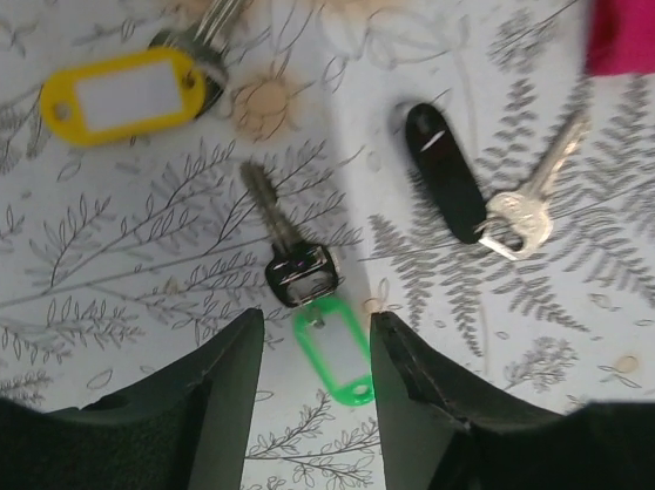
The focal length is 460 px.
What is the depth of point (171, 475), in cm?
6.6
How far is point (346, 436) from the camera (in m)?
0.18
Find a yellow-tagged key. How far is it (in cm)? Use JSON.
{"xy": [109, 100], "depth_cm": 13.4}
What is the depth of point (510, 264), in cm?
16.5
